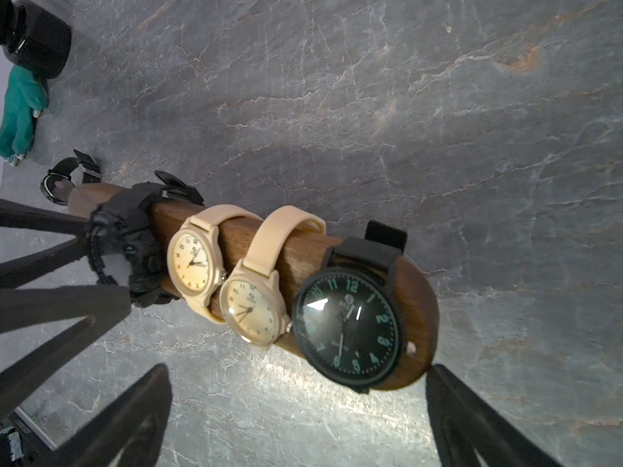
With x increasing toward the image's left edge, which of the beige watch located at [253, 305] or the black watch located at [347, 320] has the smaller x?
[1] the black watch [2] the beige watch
1
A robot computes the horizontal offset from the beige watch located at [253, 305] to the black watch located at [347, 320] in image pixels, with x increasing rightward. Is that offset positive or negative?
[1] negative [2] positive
2
